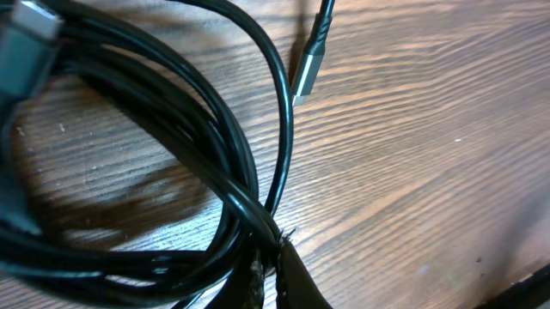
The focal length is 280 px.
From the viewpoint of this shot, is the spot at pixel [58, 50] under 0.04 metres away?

nope

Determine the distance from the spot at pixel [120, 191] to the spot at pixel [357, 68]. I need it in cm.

13.1 centimetres

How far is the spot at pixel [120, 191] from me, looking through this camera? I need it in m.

0.125 metres

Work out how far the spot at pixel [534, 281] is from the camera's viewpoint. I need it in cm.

32.5 centimetres

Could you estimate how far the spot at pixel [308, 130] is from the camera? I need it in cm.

14.9 centimetres

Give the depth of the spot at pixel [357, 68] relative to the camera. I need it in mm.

147 millimetres

